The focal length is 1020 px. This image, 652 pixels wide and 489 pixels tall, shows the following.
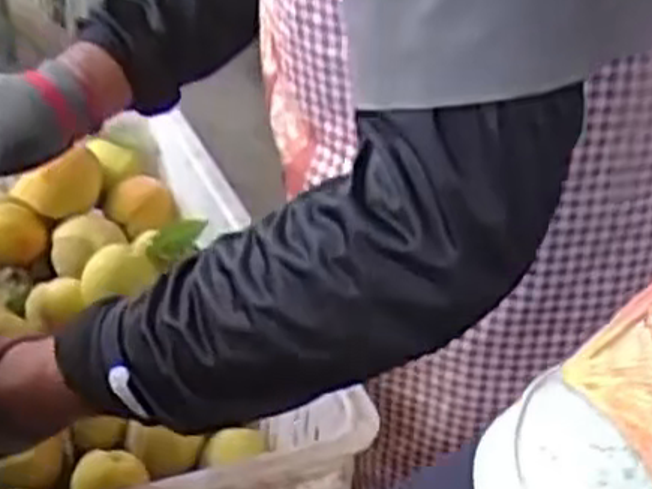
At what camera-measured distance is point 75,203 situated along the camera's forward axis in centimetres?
93.0

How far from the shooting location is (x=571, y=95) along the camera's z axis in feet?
1.400

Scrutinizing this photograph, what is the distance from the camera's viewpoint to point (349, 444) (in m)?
0.597

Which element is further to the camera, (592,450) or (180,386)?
(180,386)

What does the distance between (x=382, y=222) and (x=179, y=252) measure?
0.459 meters

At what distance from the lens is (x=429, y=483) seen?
314mm

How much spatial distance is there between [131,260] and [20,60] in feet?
4.644

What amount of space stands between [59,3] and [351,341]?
2.484 meters

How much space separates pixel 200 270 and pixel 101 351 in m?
0.065

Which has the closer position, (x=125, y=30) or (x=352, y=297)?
(x=352, y=297)

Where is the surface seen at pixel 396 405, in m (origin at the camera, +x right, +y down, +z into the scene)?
(0.050, 0.115, 0.722)

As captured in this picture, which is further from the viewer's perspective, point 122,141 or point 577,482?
point 122,141

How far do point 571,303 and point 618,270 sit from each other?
35 mm

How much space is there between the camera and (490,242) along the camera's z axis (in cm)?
42.9

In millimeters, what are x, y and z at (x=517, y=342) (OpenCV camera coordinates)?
(124, 65, 666)

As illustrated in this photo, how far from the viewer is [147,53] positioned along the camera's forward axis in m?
0.752

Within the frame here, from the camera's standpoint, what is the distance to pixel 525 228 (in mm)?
437

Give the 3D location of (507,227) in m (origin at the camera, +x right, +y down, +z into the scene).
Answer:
(0.074, -0.006, 0.430)

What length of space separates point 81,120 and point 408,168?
35.6 cm

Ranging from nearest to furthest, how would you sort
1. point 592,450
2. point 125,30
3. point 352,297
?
point 592,450 < point 352,297 < point 125,30

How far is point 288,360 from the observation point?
464 millimetres

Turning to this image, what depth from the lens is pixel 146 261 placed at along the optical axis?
81.7 centimetres

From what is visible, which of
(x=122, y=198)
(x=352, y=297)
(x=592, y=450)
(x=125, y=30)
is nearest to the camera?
(x=592, y=450)
